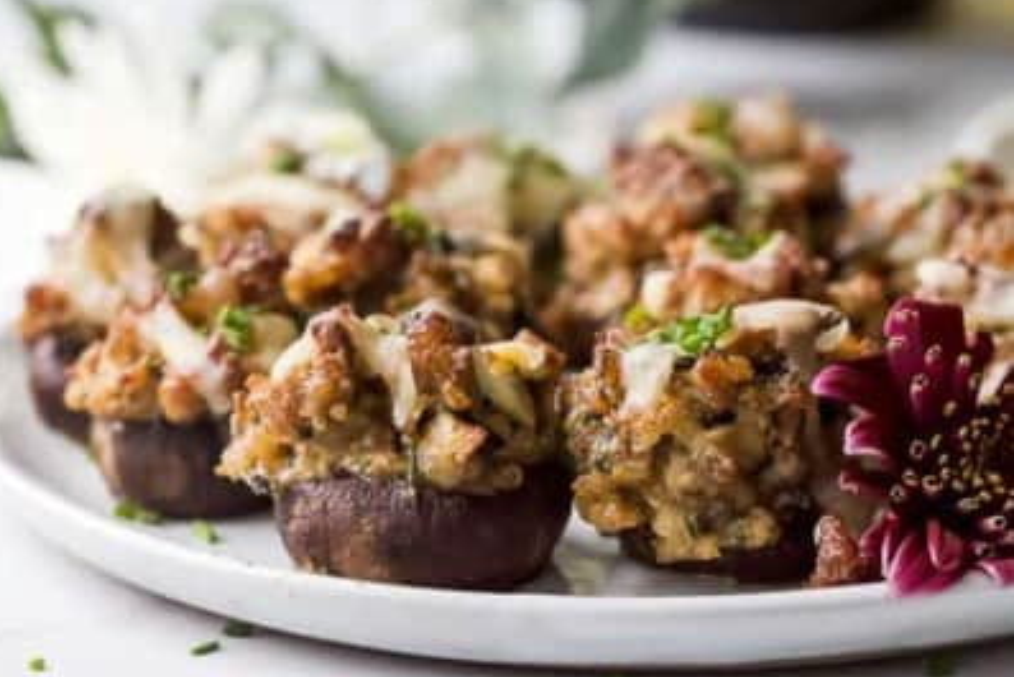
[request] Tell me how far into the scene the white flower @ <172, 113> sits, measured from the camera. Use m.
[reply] 0.816m
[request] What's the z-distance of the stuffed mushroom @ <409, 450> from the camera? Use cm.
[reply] 65.7cm
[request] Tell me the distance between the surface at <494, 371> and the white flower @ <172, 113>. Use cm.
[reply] 16.7cm
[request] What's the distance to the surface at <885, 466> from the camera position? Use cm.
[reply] 66.5cm
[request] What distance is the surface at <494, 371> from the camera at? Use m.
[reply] 0.661m
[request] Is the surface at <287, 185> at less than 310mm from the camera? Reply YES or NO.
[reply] NO
